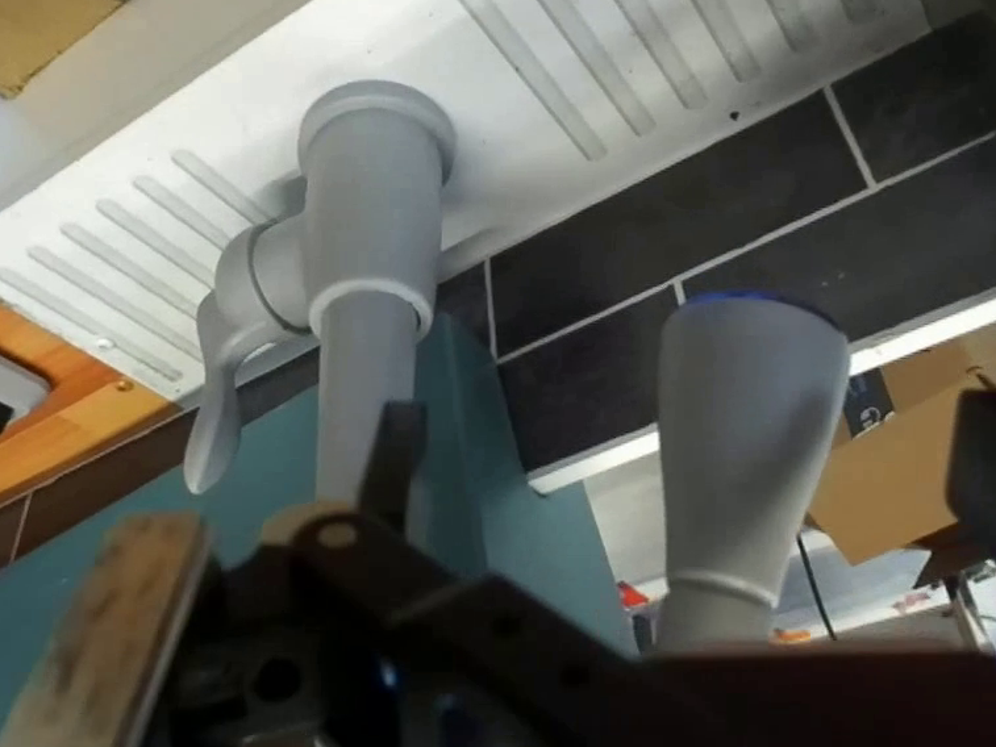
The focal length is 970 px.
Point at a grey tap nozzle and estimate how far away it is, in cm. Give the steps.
Position in the image: (749, 443)
Edges: (662, 472), (821, 474)
Apparent size = √((821 − 662)² + (474 − 472)²) = 159 px
Actual size ≈ 3.1 cm
Distance = focal length × actual size / apparent size = 970 × 3.1 / 159 = 18.9 cm
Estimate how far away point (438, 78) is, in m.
0.306
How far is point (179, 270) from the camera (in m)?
0.369
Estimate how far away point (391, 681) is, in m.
0.096
